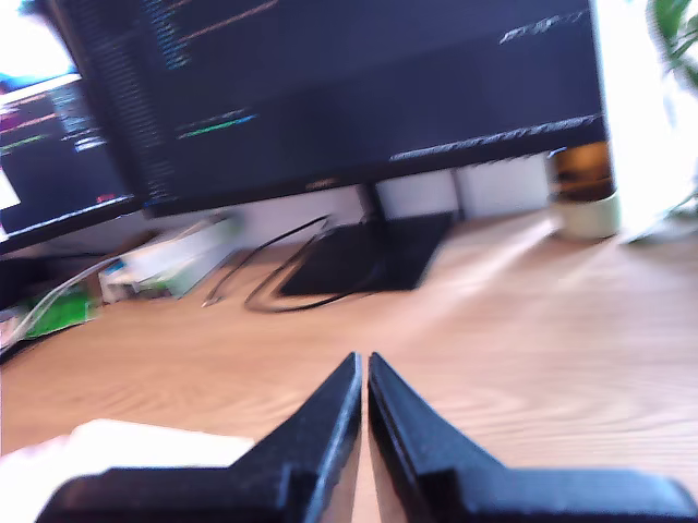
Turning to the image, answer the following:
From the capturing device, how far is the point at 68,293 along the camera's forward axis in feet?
2.36

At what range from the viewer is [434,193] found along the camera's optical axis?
616mm

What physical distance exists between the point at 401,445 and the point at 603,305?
34.3 centimetres

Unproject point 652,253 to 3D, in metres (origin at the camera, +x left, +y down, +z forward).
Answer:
(-0.251, -0.009, 0.420)

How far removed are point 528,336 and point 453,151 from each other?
0.18m

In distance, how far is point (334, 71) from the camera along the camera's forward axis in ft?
1.53

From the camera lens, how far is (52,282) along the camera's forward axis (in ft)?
2.53

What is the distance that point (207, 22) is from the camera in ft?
1.64

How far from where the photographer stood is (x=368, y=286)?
50.9cm

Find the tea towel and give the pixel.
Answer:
[143, 440]

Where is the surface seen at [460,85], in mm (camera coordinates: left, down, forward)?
(-90, -154, 427)

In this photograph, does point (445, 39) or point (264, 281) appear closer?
point (445, 39)

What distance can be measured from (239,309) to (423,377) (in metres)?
0.27

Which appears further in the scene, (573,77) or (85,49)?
(85,49)

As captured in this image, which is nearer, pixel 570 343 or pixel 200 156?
pixel 570 343

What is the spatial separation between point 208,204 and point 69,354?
24.4 centimetres

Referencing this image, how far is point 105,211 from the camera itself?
25.12 inches

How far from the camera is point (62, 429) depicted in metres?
0.45
